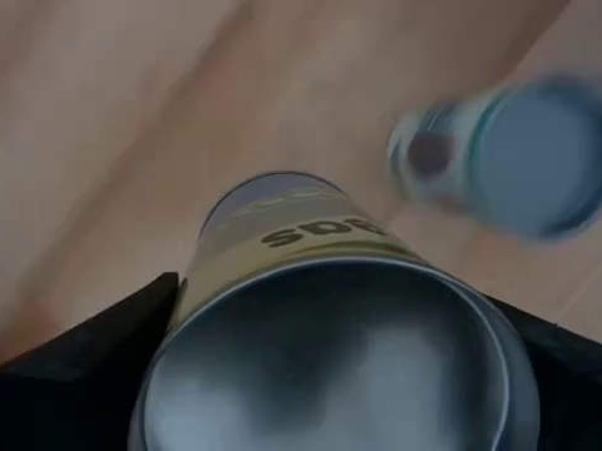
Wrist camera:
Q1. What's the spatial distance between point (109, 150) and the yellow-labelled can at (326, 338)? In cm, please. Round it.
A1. 17 cm

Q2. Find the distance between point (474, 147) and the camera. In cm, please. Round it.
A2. 16 cm

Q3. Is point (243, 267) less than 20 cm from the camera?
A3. yes

